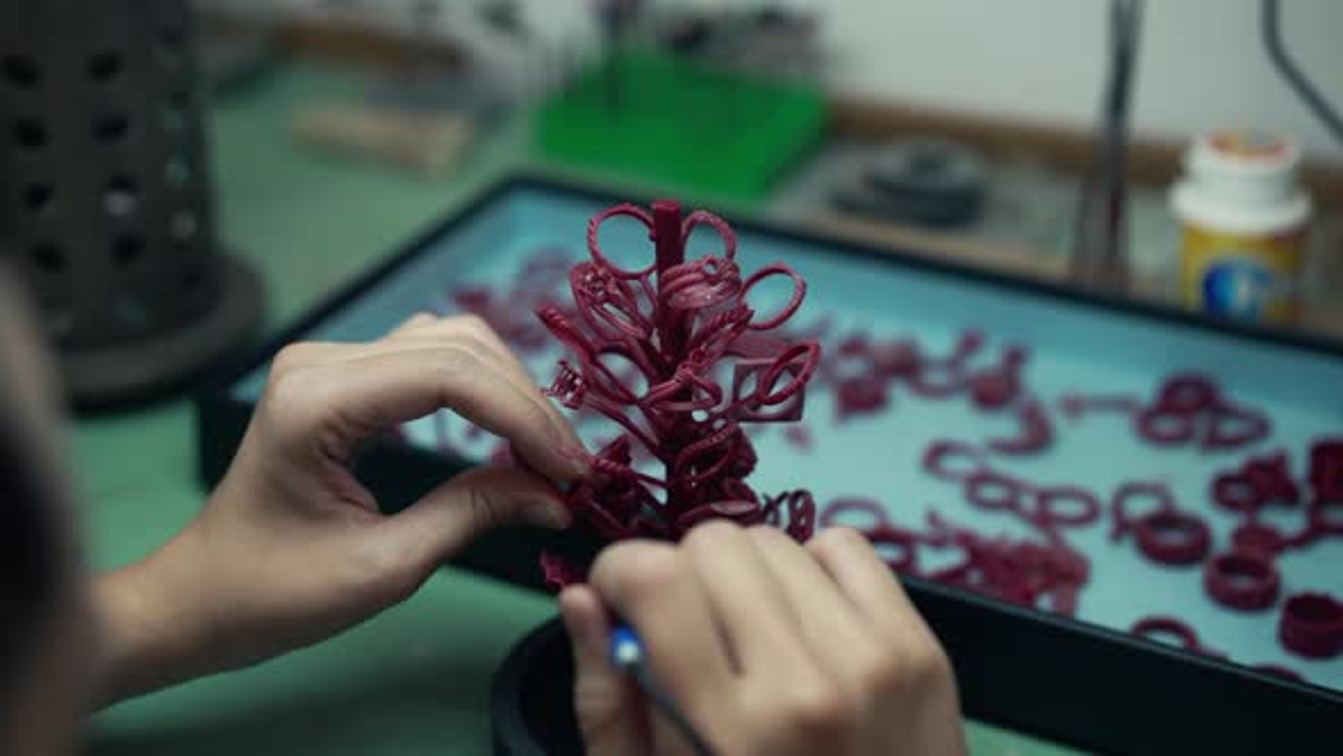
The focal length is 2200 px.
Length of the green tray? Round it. Estimated 0.13 m.
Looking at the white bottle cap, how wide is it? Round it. Around 0.05 m across.
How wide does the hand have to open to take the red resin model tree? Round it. I'd put it at 0.07 m.
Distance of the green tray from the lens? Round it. Its depth is about 0.97 m.
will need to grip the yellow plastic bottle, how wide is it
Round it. Probably around 0.05 m.
